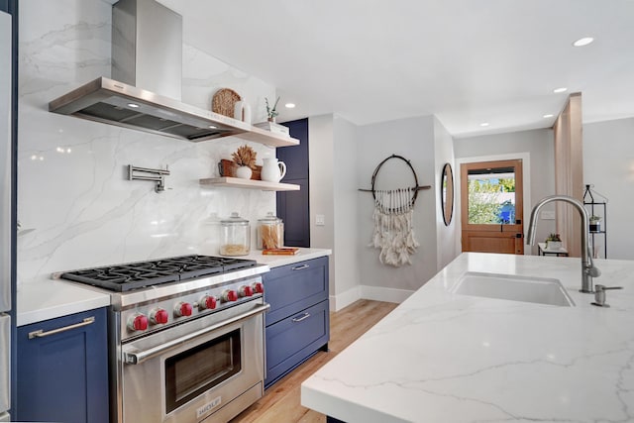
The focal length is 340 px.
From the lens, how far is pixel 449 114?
14.7 feet

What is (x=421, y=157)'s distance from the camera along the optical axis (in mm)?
4496

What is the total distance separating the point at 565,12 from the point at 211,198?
271 centimetres

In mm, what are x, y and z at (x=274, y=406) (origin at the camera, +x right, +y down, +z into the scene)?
(-273, 1263, 2182)

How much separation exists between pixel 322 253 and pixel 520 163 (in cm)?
430

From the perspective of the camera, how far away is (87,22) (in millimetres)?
1879

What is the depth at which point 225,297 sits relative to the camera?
189 centimetres

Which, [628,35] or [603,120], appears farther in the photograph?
[603,120]

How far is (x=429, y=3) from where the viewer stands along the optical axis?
204 cm

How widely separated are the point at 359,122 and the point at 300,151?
0.97 meters

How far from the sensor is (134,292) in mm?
1453

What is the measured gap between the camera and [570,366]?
2.35ft

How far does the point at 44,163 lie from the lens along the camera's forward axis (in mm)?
1687

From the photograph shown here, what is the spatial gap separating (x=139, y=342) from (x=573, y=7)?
307 centimetres

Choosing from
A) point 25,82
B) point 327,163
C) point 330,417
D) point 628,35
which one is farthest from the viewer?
point 327,163

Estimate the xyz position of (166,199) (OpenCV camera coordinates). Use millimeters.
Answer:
(-1013, -80, 2275)

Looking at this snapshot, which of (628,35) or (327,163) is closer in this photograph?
(628,35)

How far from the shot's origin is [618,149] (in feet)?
16.1

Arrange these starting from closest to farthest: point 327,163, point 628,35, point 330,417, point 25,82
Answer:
point 330,417 < point 25,82 < point 628,35 < point 327,163

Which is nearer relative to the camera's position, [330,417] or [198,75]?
[330,417]

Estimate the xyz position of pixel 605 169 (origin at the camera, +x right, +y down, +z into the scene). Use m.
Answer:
(4.26, -0.61, 4.97)

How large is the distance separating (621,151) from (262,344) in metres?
5.78

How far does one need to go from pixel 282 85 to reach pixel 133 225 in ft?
6.58
